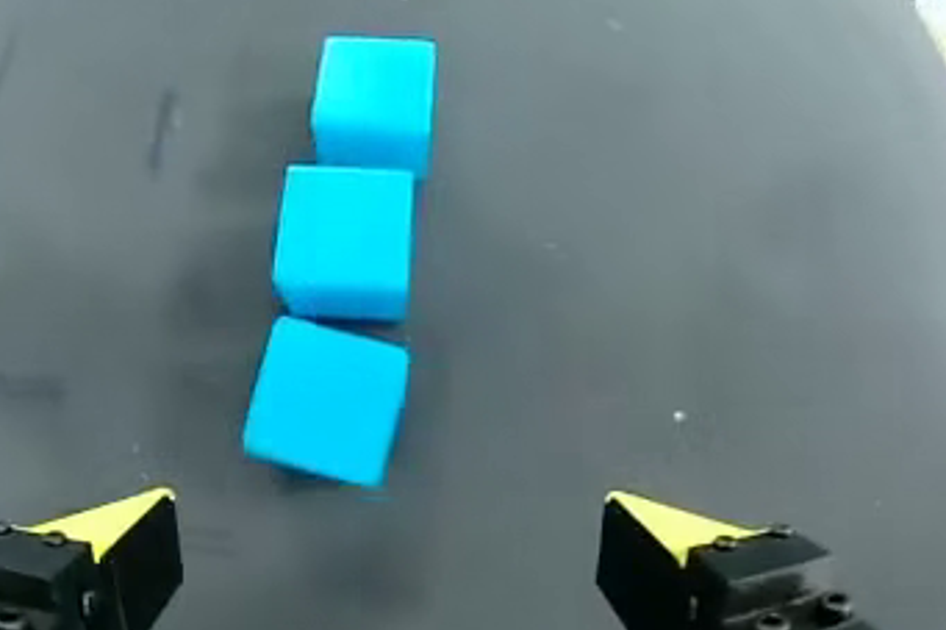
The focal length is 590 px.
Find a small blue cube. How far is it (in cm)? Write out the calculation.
Pixel: (345, 240)
Edges: (280, 240), (413, 247)
Size in the image = sqrt((413 - 280)^2 + (247 - 240)^2) = 133 px
True size: about 3.1 cm
Distance = focal length * true size / size in the image = 590 * 3.1 / 133 = 13.8 cm
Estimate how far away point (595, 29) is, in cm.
18.7
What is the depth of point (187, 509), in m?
0.14
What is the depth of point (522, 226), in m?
0.17
